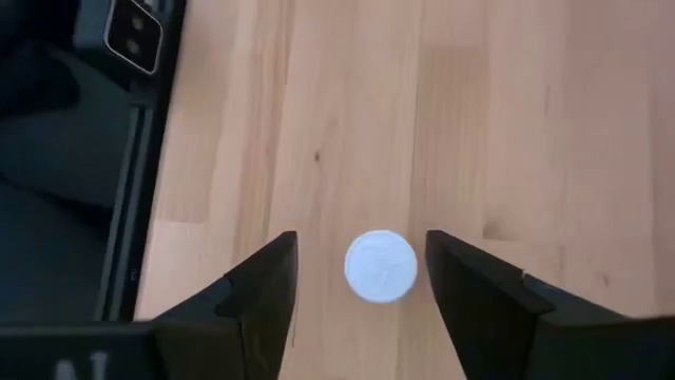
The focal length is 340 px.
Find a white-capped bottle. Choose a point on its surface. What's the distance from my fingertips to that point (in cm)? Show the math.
Where the fingertips would meet: at (372, 249), depth ~ 10.9 cm
White-capped bottle: at (381, 266), depth ~ 15.5 cm
Ahead = object depth - fingertip depth = 15.5 - 10.9 = 4.6 cm
Right of the fingertips ~ 0.8 cm
Down from the fingertips ~ 1.6 cm
Straight-line distance = sqrt(ahead**2 + right**2 + down**2) = sqrt(4.6**2 + 0.8**2 + 1.6**2) = 4.9 cm
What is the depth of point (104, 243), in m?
0.248
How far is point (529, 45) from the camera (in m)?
0.226
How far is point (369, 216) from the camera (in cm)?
22.3
